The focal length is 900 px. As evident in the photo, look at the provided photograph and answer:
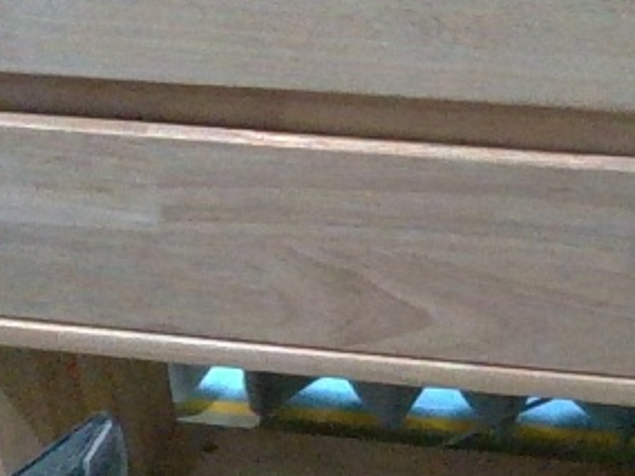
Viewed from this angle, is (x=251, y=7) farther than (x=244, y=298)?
No

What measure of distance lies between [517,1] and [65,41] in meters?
0.220

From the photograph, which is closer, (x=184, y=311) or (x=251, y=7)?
(x=251, y=7)

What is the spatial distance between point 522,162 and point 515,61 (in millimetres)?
51

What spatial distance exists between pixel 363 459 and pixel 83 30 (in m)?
0.623

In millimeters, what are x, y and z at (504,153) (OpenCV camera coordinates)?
(93, -42, 439)

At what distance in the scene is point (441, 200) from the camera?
1.486 feet

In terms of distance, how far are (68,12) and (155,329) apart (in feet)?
0.621

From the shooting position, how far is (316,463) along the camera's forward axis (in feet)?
3.083

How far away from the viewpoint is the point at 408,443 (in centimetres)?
98.4

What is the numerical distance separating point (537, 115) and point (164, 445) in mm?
668

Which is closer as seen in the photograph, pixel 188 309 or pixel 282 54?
pixel 282 54

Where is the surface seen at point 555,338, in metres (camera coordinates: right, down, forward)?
(0.132, 0.056, 0.482)

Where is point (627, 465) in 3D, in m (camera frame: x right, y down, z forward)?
(0.331, 0.244, 0.921)

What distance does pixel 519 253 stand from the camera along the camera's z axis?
45.9 cm

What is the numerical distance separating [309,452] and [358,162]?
573 mm

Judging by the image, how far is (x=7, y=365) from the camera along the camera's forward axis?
62.8 cm

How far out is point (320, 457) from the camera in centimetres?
95.0

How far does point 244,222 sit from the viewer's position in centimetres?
48.4

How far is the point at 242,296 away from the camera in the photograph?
20.11 inches

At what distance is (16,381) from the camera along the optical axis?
0.641m
